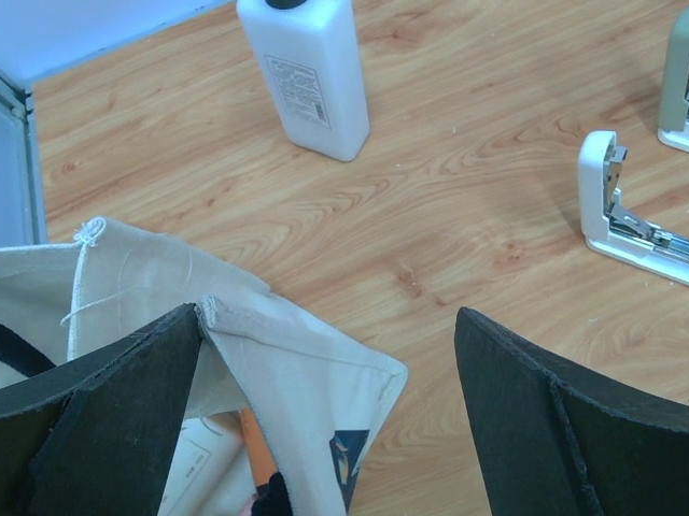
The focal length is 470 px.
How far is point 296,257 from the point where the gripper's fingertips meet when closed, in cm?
27.8

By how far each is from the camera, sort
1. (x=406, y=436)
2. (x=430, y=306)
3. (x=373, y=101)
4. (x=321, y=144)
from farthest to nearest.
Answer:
(x=373, y=101), (x=321, y=144), (x=430, y=306), (x=406, y=436)

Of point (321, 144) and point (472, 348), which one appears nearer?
point (472, 348)

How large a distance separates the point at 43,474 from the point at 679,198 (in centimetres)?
46.8

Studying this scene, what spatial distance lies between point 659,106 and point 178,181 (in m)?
0.442

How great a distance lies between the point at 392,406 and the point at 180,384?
0.853ft

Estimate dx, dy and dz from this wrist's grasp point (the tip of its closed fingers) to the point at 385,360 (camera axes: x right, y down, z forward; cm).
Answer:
(3.8, 6.2, 21.7)

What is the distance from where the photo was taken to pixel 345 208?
1.428 feet

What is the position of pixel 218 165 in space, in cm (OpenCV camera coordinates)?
(-13.0, -9.6, 47.5)

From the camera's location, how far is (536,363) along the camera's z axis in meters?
0.098

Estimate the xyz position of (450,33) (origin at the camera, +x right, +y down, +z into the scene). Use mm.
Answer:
(112, -238, 496)

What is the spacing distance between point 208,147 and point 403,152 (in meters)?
0.203

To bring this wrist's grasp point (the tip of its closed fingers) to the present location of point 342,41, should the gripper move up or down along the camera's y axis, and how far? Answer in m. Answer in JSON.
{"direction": "up", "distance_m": 0.175}

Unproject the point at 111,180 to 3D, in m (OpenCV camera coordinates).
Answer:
(-0.249, -0.083, 0.488)

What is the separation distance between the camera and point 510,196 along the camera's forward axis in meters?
0.416

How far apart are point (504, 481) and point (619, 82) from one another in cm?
45.7

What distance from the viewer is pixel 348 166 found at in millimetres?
452

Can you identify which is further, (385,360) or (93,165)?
(93,165)

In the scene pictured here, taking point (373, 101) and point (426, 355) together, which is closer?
point (426, 355)

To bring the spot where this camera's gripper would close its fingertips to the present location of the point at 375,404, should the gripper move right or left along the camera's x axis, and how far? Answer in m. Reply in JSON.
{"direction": "right", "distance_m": 0.029}

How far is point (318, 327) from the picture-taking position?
0.382 metres

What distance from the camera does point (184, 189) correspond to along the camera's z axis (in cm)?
46.9

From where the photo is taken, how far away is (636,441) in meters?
0.064

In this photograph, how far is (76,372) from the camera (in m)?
0.088

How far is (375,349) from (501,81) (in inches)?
11.54

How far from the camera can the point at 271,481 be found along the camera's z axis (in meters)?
0.317

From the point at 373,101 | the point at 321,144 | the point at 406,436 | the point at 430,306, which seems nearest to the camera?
the point at 406,436
